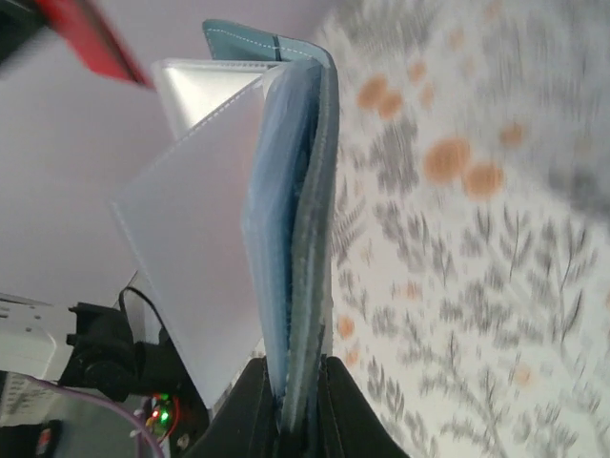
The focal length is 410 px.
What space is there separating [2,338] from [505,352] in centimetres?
43.0

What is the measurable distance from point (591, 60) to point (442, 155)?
114 mm

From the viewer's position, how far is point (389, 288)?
33.5cm

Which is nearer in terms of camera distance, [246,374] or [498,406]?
[246,374]

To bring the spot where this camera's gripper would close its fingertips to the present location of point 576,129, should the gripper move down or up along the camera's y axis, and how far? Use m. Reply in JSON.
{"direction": "up", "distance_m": 0.100}

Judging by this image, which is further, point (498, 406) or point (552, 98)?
point (552, 98)

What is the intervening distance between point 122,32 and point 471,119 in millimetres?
466

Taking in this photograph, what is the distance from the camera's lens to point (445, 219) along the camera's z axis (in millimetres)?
320

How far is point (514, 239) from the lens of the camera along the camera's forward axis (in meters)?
0.275

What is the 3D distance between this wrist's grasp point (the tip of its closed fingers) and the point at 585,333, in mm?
205

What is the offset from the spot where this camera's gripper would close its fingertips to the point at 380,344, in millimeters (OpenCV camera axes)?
(60, 56, 227)

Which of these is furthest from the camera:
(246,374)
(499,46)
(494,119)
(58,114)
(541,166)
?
(58,114)

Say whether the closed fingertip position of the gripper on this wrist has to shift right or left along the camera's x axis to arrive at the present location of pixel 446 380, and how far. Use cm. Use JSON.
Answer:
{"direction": "right", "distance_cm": 9.5}

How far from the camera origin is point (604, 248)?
23.6 centimetres

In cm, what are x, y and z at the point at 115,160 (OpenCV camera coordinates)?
(-30.1, -10.8, 64.0)

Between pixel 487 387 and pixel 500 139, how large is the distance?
0.579 feet

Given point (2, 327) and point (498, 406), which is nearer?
point (498, 406)

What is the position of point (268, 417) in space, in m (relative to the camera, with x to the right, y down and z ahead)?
(-0.006, 0.033, 0.071)

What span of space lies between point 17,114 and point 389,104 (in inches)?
19.96

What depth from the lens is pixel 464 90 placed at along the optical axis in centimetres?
35.1

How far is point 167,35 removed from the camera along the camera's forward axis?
1.840 feet

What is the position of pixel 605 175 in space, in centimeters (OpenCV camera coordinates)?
(18.0, -3.2, 24.9)

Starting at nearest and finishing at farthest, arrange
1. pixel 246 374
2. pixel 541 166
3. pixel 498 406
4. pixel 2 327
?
pixel 246 374
pixel 498 406
pixel 541 166
pixel 2 327

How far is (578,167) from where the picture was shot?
262 millimetres

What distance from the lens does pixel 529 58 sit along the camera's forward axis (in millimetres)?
316

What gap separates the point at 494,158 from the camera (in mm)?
308

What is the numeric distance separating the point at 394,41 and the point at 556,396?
14.67 inches
